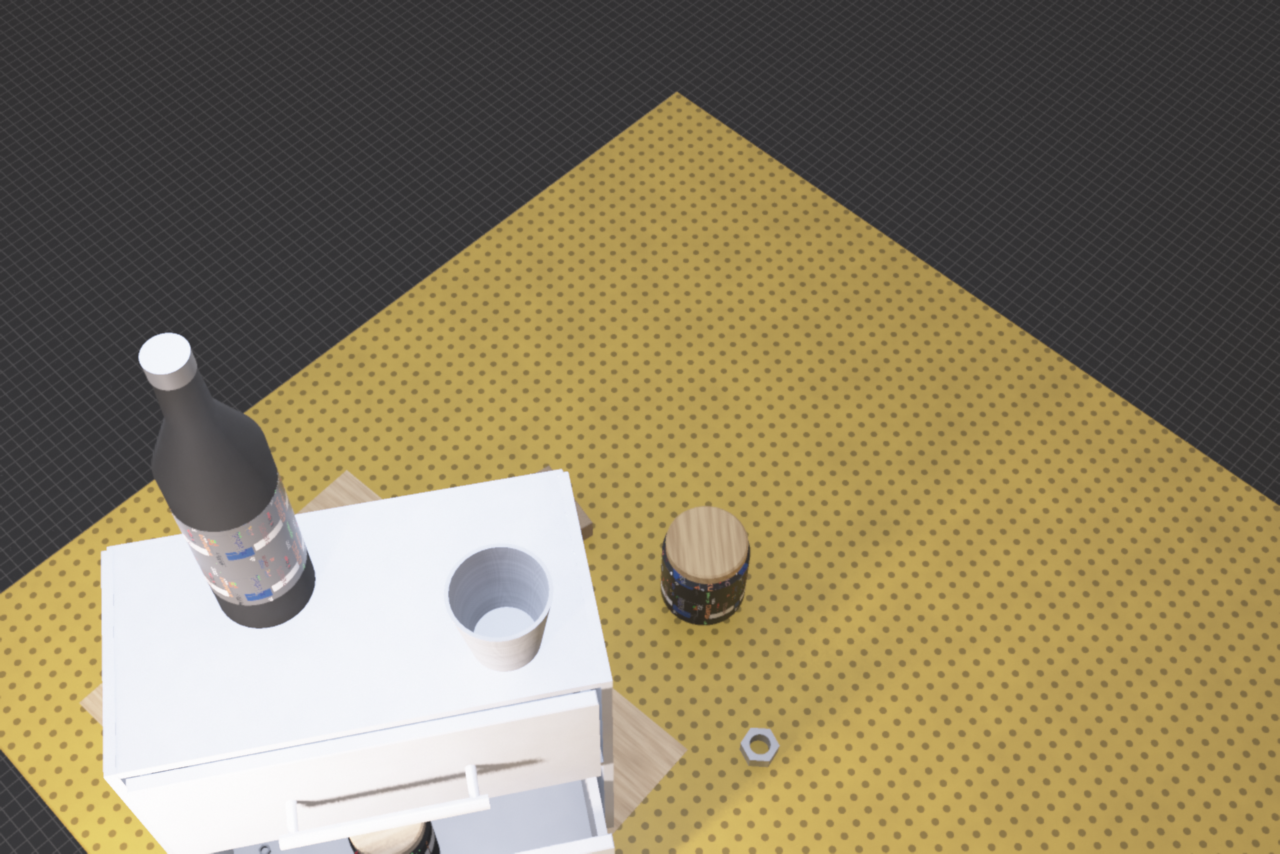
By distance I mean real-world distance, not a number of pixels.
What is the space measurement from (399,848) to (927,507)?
663mm

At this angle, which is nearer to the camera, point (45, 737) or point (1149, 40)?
point (45, 737)

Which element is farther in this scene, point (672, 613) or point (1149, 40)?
point (1149, 40)

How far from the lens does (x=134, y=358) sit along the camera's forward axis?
2.685m

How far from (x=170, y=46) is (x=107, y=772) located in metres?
2.408

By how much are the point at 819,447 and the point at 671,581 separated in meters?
0.269

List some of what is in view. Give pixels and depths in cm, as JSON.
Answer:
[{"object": "bottle", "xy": [226, 494], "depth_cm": 96.0}, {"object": "jar", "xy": [704, 565], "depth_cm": 141.3}]

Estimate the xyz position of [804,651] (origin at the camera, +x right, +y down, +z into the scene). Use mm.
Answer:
(165, 225, 1479)

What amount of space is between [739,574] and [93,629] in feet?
2.133

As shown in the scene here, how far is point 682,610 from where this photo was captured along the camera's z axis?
1471 mm

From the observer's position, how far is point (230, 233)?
284.9 cm

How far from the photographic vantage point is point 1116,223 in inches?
113.62

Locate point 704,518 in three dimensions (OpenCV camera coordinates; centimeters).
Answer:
(6.3, 8.9, 144.2)

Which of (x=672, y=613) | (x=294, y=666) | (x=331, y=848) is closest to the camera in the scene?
(x=294, y=666)

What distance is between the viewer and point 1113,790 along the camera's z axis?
1.403m

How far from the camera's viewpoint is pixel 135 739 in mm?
1066

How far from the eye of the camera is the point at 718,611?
4.804ft

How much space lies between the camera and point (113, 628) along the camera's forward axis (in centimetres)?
111.4
